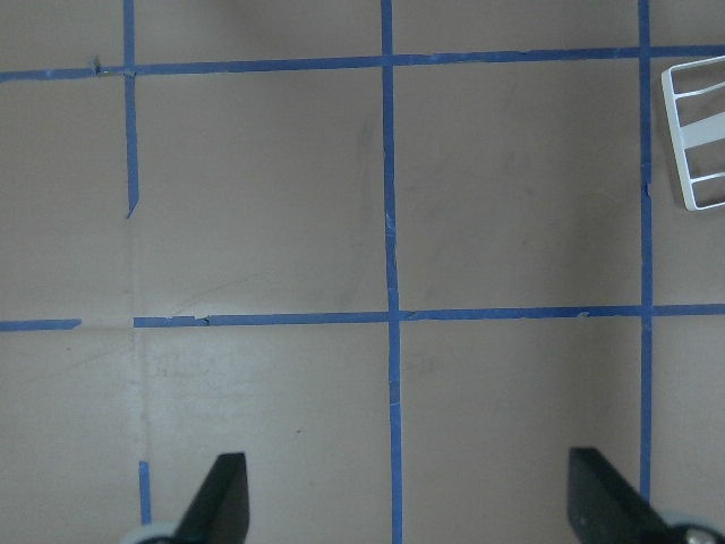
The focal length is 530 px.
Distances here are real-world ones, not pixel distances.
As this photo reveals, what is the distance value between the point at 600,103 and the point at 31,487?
2.173ft

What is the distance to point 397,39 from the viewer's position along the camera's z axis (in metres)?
0.488

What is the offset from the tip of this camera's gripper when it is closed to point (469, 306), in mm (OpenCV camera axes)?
(87, -25, 339)

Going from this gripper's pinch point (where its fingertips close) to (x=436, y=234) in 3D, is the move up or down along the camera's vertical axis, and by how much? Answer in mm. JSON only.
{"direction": "up", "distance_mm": 93}

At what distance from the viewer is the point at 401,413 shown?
1.659 ft

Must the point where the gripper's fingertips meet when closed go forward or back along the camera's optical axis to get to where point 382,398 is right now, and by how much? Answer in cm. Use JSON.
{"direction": "forward", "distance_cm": 34.5}

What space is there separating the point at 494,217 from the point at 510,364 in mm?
140

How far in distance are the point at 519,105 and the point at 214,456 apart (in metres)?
0.442

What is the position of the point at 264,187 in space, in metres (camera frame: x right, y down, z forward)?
(-0.095, -0.080, 0.497)

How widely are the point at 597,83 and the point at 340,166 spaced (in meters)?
0.249

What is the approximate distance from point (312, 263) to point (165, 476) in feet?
0.832

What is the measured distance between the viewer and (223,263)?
50.2 cm

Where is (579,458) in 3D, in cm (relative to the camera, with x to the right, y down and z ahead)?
(5.6, 4.9, 13.8)

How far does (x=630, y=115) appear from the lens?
486 millimetres

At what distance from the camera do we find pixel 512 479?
0.506 m

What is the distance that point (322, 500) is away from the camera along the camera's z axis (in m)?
0.512

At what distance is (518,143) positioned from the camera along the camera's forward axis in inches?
19.29

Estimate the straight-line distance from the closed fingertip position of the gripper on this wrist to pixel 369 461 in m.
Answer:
0.371

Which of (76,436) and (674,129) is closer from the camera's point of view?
(674,129)

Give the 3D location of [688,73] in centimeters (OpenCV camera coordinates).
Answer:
(29.6, -18.2, 48.0)

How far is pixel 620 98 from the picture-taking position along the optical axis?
48.6 cm

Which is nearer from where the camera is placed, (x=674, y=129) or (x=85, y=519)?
(x=674, y=129)

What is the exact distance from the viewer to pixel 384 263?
499 mm

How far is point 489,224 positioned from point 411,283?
9.2cm
